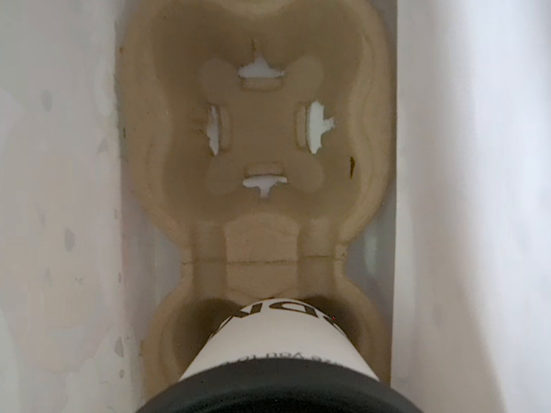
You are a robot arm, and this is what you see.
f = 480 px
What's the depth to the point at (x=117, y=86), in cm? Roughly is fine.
Around 18 centimeters
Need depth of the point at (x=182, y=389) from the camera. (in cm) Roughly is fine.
Around 9 centimeters
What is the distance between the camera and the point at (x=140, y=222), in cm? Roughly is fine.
Around 20 centimeters
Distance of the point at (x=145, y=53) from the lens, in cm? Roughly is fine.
Around 19 centimeters
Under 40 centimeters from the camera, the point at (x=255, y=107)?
Yep
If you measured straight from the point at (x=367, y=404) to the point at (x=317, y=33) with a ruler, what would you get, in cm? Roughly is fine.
Around 15 centimeters
